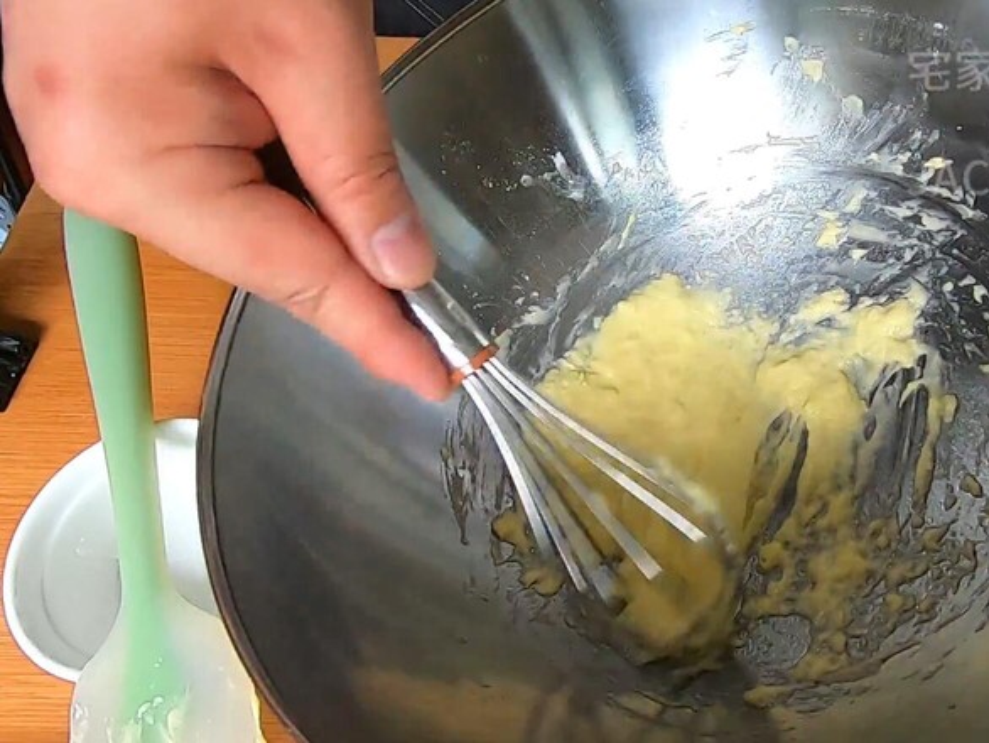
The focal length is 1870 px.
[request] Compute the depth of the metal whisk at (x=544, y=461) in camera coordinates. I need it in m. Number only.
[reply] 0.65
